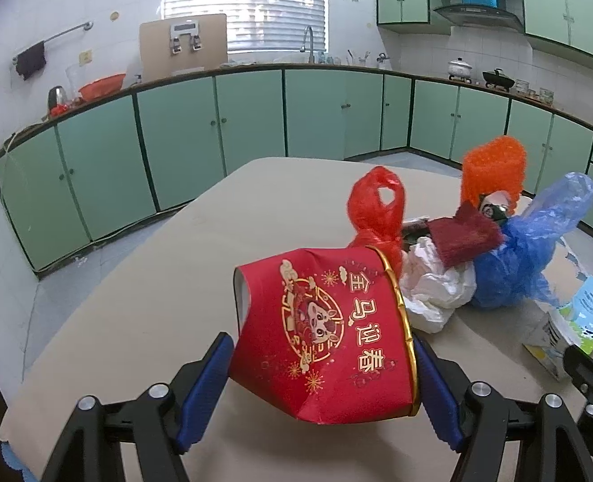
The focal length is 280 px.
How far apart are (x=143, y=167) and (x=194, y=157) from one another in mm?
290

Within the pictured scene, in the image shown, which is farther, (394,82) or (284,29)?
(394,82)

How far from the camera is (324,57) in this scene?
6.572 ft

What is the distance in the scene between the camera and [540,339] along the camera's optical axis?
0.14m

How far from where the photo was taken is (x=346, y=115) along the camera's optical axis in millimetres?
1819

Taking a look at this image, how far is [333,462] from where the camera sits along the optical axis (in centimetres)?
10.3

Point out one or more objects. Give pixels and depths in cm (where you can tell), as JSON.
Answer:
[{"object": "round beige table", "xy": [140, 305], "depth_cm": 20.6}, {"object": "blue plastic bag", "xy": [525, 251], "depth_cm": 13.7}, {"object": "dark red sponge", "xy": [465, 233], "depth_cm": 15.6}, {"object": "orange net", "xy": [494, 166]}, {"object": "red plastic bag", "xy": [375, 209], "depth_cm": 17.3}]

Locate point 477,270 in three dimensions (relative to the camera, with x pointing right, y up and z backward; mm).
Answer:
(127, -19, -162)

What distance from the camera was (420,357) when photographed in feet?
0.29

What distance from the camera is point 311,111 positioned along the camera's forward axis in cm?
165.8

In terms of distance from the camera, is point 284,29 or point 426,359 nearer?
point 426,359

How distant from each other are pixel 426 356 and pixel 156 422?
9.3cm

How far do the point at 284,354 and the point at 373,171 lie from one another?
0.432ft

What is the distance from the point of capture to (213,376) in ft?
0.28

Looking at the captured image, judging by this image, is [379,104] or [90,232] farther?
[379,104]

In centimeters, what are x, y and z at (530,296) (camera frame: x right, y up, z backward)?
(17.8, -3.9, -15.1)

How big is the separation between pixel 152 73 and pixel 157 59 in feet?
0.30

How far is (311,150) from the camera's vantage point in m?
1.81
